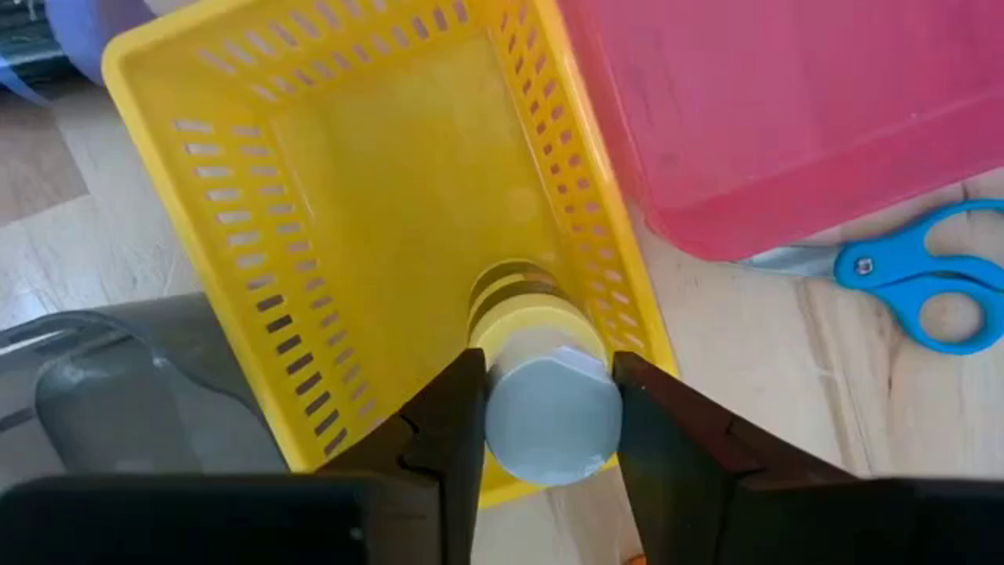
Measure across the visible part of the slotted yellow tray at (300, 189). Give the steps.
Actual size ~ 11.3 cm
Edge pixels: (197, 268), (598, 134)
Size in pixels = sqrt((598 - 197)**2 + (268 - 134)**2) = 423 px
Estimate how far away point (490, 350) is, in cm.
10.8
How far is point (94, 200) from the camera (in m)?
0.194
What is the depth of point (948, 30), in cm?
17.2
